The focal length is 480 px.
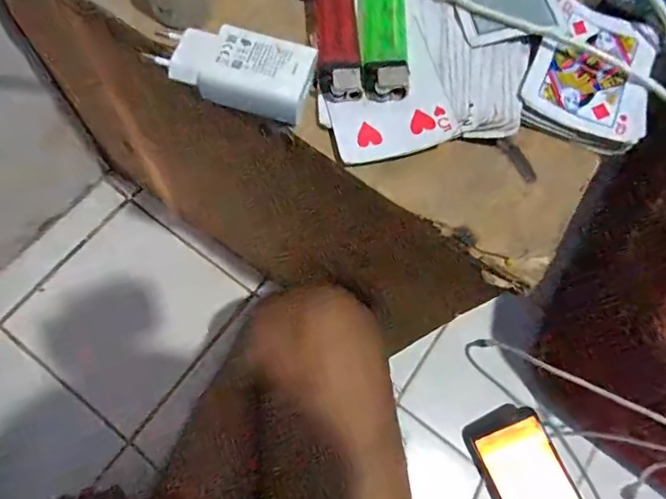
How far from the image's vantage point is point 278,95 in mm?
234

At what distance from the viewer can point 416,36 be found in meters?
0.265

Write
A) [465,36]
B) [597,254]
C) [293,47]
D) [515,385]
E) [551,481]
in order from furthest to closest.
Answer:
[515,385] → [551,481] → [597,254] → [465,36] → [293,47]

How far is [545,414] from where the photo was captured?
54.9 centimetres

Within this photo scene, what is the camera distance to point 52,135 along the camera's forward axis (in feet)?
1.717

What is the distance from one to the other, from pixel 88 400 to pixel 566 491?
508 millimetres

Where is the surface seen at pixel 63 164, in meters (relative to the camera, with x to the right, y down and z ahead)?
(-0.317, -0.101, 0.546)

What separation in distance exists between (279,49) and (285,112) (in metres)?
0.034

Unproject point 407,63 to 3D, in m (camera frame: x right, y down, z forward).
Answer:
(0.040, -0.100, 0.255)

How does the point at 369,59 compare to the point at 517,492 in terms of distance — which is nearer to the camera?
the point at 369,59

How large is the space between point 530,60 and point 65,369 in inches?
21.23

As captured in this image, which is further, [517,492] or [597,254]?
[517,492]

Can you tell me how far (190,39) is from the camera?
0.796ft

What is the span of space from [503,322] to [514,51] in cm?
36.6

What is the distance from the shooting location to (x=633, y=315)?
403 millimetres

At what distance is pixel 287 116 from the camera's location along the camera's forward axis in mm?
239

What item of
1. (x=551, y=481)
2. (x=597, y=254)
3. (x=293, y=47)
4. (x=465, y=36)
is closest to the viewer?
(x=293, y=47)

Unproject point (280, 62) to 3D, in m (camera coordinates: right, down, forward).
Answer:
(-0.027, -0.095, 0.237)

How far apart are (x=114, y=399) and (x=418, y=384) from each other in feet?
1.102

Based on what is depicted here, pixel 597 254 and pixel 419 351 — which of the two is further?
pixel 419 351

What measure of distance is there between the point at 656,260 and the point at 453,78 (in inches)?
9.96

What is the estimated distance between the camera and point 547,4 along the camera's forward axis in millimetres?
278

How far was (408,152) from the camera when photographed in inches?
9.63
